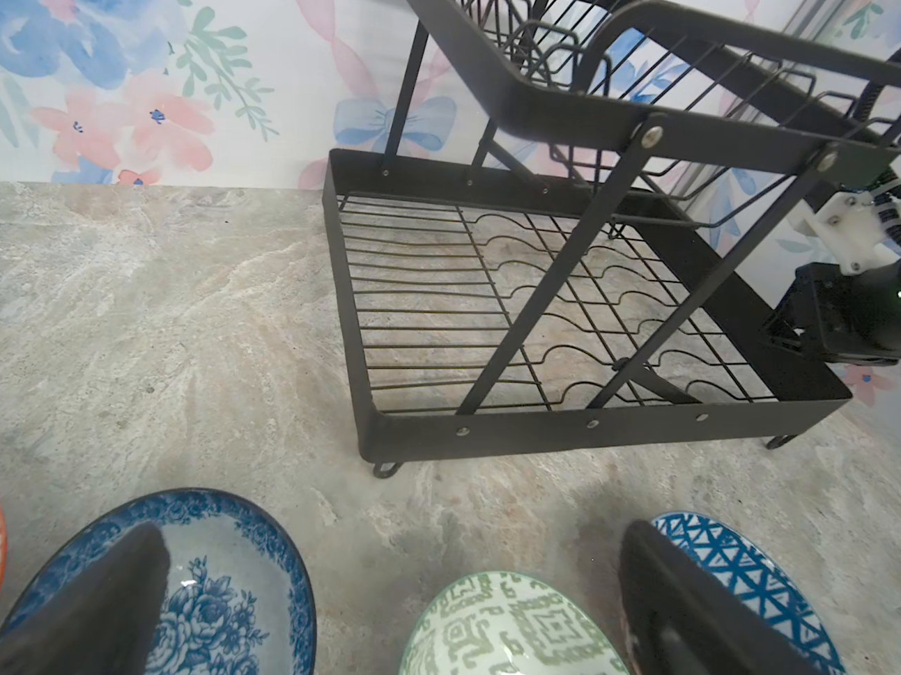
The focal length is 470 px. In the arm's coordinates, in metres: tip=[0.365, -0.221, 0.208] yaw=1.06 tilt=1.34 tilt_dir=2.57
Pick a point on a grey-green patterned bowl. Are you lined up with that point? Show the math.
Grey-green patterned bowl: pixel (499, 628)
Where the gripper would land if lowered vertically: below the image
Gap right in the image ~ 0.101 m
Gap up in the image ~ 0.036 m
Image right, in the arm's axes = (cos(yaw), sin(yaw)) = (cos(1.06), sin(1.06)) = (0.489, 0.872)
Image up, in the arm's axes = (-sin(yaw), cos(yaw)) = (-0.872, 0.489)
Move = gap right * image right + gap up * image up = 0.101 * (0.489, 0.872) + 0.036 * (-0.872, 0.489) = (0.018, 0.106) m
New position = tip + move = (0.365, -0.221) + (0.018, 0.106) = (0.383, -0.115) m
Length of the move = sqrt(0.018**2 + 0.106**2) = 0.108 m
Lined up (within 0.02 m)? 0.108 >= 0.02, so no
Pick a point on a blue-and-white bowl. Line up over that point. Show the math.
Blue-and-white bowl: pixel (713, 544)
Where the gripper would land if lowered vertically: below the image
Gap right in the image ~ 0.243 m
Gap up in the image ~ 0.080 m
Image right, in the arm's axes = (cos(yaw), sin(yaw)) = (cos(1.06), sin(1.06)) = (0.489, 0.872)
Image up, in the arm's axes = (-sin(yaw), cos(yaw)) = (-0.872, 0.489)
Move = gap right * image right + gap up * image up = 0.243 * (0.489, 0.872) + 0.080 * (-0.872, 0.489) = (0.049, 0.251) m
New position = tip + move = (0.365, -0.221) + (0.049, 0.251) = (0.414, 0.030) m
Length of the move = sqrt(0.049**2 + 0.251**2) = 0.256 m
Already lined up (within 0.02 m)? 0.256 >= 0.02, so no
